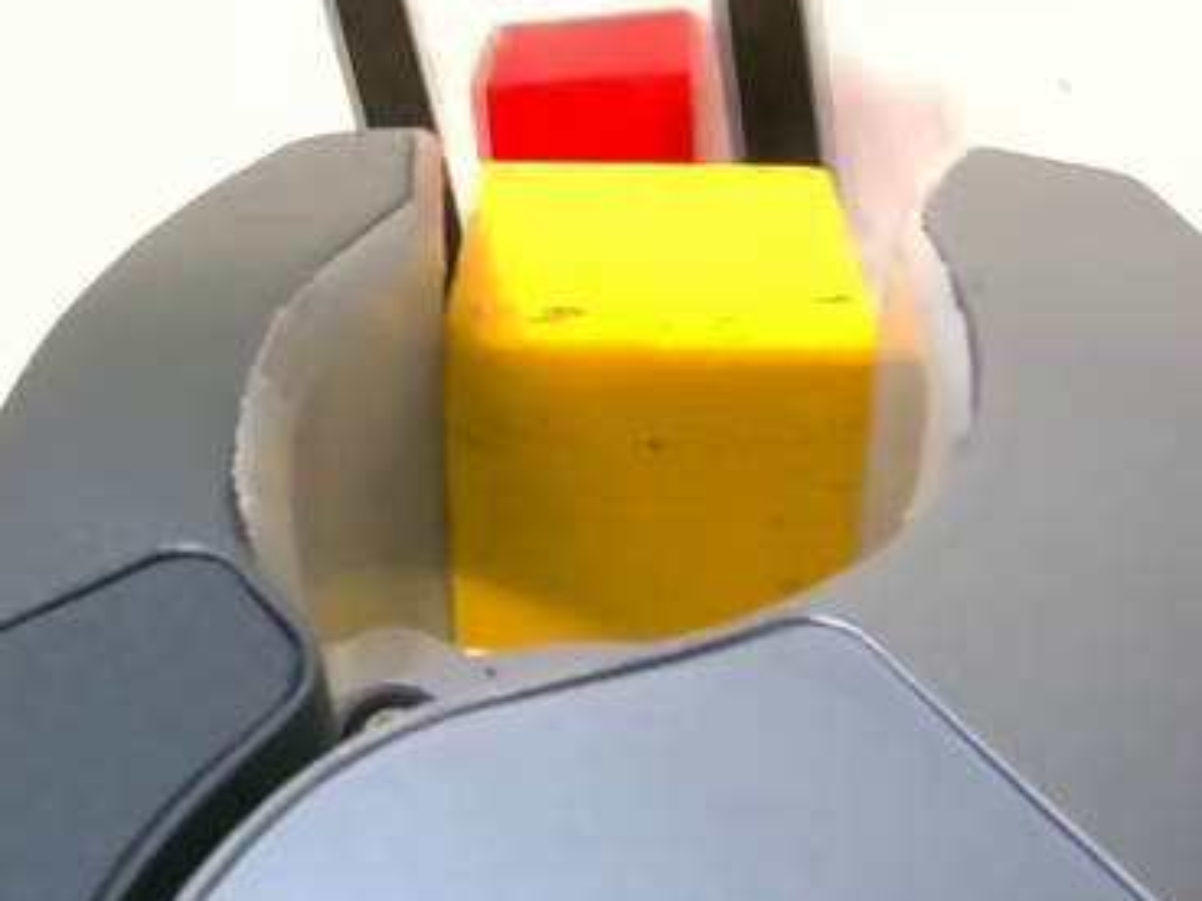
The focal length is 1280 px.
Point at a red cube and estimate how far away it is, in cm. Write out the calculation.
Location: (599, 89)
Edges: (475, 86), (707, 86)
Size in pixels = 707 - 475 = 232 px
Actual size: about 4.2 cm
Depth = focal length * actual size / size in pixels = 1280 * 4.2 / 232 = 23.2 cm
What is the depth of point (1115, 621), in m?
0.061
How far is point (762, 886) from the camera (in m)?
0.052
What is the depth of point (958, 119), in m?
0.259
